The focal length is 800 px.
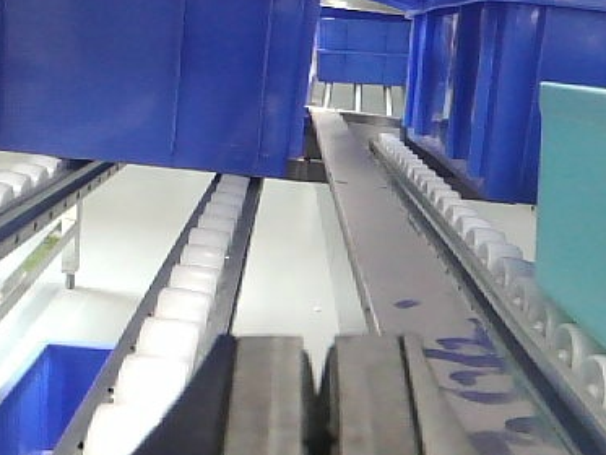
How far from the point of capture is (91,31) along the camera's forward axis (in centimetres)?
60.0

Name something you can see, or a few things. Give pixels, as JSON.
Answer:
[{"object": "flat metal strip", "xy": [371, 242]}, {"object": "low blue bin", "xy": [30, 437]}]

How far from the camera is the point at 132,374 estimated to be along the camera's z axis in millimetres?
323

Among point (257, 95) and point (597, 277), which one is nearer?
point (597, 277)

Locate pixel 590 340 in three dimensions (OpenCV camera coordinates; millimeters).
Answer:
(128, 50, 364)

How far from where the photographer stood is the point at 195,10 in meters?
0.60

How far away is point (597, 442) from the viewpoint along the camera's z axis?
1.017 ft

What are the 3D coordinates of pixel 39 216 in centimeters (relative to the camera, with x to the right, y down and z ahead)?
(-20.7, -0.9, 63.3)

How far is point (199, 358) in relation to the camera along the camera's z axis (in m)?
0.35

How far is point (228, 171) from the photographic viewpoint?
64.6 cm

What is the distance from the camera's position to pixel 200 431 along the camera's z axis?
9.0cm

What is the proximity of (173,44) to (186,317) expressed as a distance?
11.59 inches

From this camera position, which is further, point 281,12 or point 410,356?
point 281,12

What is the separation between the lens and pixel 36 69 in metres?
0.61

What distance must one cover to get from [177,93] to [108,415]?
37.0 cm

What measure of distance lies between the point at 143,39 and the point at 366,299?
1.016 ft

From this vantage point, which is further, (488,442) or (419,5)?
(419,5)
